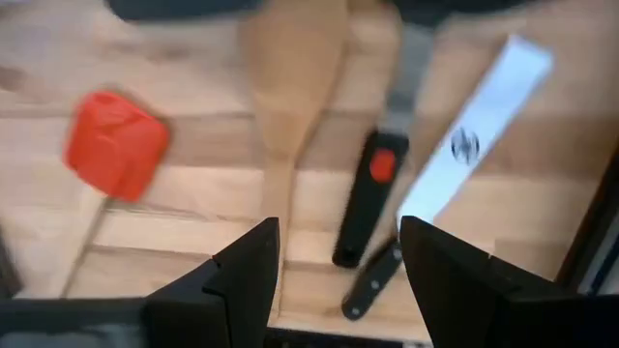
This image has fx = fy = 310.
**Question:** Wedging a spacer between the wooden spatula at (289, 87) and the knife at (464, 145), should it be placed just left or right of the wooden spatula at (289, 87) in the image?
**Answer:** Right

**Question:** Turn this picture through a full turn: is the knife at (464, 145) then on the right or left of it?
**Answer:** Right

**Question:** In a top-to-bottom list of what's in the photo, would the knife at (464, 145) be placed ahead of the wooden spatula at (289, 87)?
**Answer:** No

**Question:** Turn the image a quarter turn anticlockwise: which of the wooden spatula at (289, 87) or the knife at (464, 145) is then nearer the left-hand edge?
**Answer:** The wooden spatula

